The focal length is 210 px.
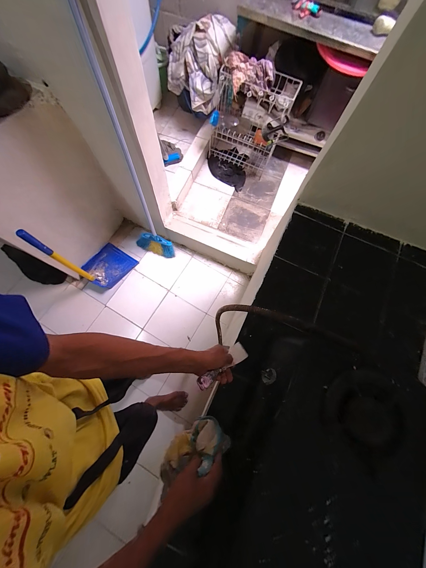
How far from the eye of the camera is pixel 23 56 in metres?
0.782

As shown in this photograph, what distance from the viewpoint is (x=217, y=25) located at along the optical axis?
1203 mm

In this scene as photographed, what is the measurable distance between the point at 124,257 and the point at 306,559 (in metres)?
1.543

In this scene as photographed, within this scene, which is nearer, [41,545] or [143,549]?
[41,545]

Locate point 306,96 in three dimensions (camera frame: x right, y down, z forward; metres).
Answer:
(0.562, -1.130, 1.243)

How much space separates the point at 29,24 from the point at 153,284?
45.35 inches

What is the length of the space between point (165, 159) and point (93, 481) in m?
1.637

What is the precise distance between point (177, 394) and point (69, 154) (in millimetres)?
1398

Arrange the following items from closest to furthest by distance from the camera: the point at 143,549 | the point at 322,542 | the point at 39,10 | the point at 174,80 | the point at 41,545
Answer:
1. the point at 41,545
2. the point at 143,549
3. the point at 322,542
4. the point at 39,10
5. the point at 174,80

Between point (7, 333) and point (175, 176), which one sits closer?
point (7, 333)

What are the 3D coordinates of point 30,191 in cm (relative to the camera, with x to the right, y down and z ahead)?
(-76.8, -39.0, 86.5)

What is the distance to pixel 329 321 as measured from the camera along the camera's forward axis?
0.669 meters

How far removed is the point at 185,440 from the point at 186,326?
88.6cm

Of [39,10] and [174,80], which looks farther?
[174,80]

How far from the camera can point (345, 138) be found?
1.792 feet

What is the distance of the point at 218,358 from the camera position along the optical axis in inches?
19.49

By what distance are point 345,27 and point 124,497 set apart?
2.571 m

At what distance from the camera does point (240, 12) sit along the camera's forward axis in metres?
0.996

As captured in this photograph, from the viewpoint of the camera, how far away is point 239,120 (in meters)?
1.335

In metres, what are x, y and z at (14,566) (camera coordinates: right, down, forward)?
(-0.183, 0.260, 0.190)

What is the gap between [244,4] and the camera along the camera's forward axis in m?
0.971

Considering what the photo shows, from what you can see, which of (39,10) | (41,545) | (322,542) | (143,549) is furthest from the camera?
(39,10)

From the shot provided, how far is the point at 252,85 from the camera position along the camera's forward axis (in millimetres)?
1096
